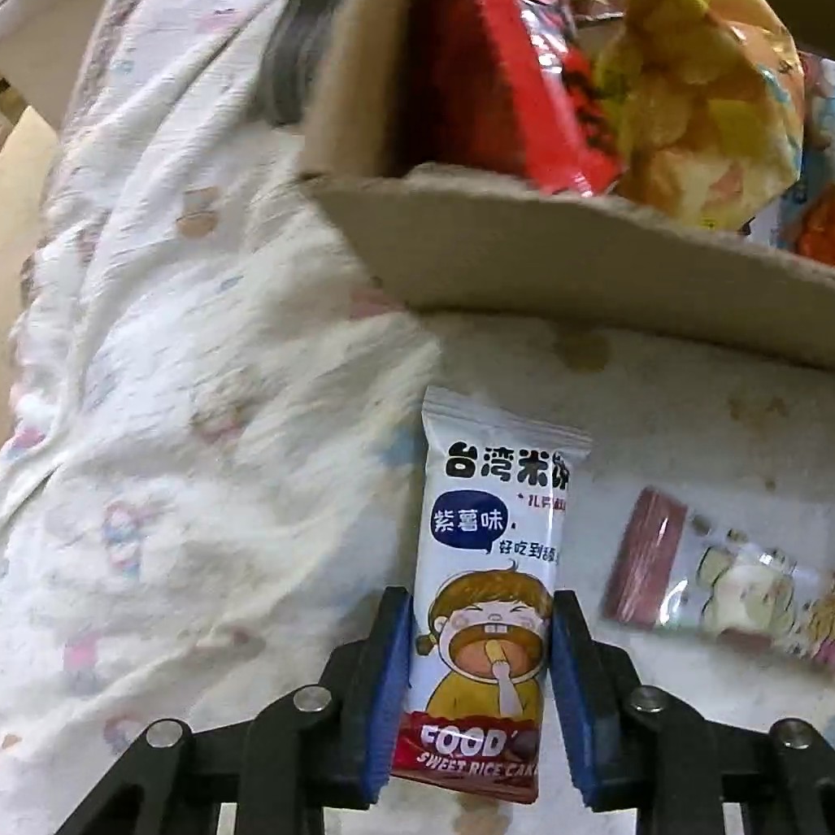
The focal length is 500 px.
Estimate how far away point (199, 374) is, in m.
0.132
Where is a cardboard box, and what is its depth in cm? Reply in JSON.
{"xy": [637, 274], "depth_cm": 8.2}
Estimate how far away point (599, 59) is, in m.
0.079
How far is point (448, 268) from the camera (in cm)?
9.6
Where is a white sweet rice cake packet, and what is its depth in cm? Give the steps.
Pixel: (491, 591)
Opposite edges: (414, 586), (551, 607)
Size in pixels = sqrt((551 - 414)^2 + (607 - 586)^2) = 139 px
Real size: about 3.1 cm
Distance = focal length * real size / size in pixels = 500 * 3.1 / 139 = 11.2 cm
